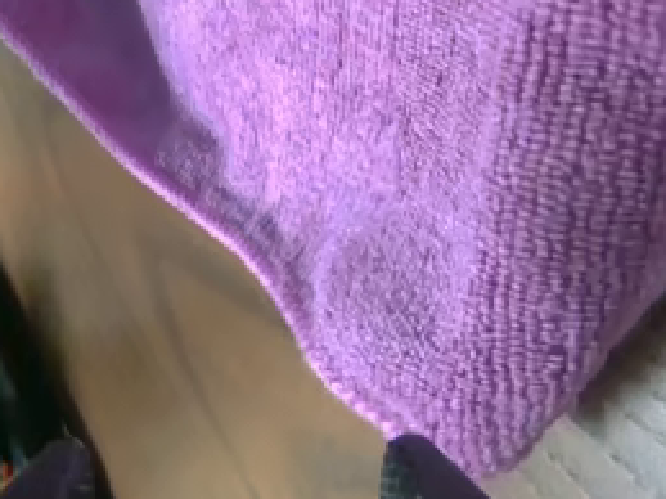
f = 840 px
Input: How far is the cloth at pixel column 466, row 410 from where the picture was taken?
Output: The cloth at pixel column 466, row 410 is at a depth of 11.5 centimeters.
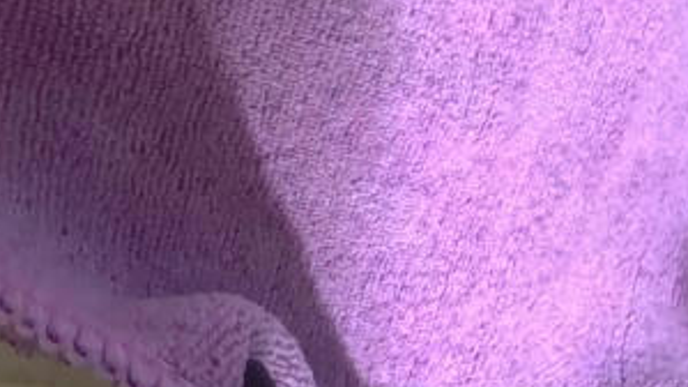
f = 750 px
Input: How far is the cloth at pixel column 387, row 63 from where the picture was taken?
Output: The cloth at pixel column 387, row 63 is at a depth of 15.9 centimeters.
